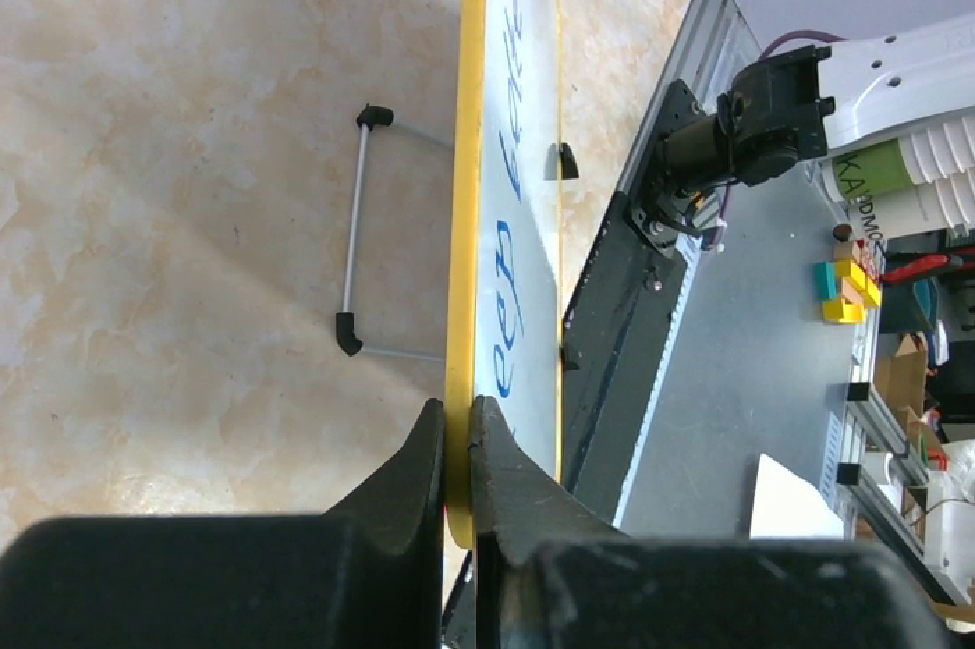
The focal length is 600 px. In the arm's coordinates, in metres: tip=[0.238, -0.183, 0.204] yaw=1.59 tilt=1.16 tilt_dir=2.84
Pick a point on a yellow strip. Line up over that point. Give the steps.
Yellow strip: at (470, 98)
Spot straight below the gripper: (231, 429)
Gap right in the image: about -0.003 m
Gap up in the image: about 0.080 m
Image right, in the arm's axes = (cos(yaw), sin(yaw)) = (cos(1.59), sin(1.59)) = (-0.019, 1.000)
Image up, in the arm's axes = (-sin(yaw), cos(yaw)) = (-1.000, -0.019)
Move = gap right * image right + gap up * image up = -0.003 * (-0.019, 1.000) + 0.080 * (-1.000, -0.019) = (-0.080, -0.005) m
New position = tip + move = (0.238, -0.183) + (-0.080, -0.005) = (0.158, -0.188) m
Length of the move = sqrt((-0.080)^2 + (-0.005)^2) = 0.080 m
Lined up already (within 0.02 m)? 0.080 >= 0.02, so no
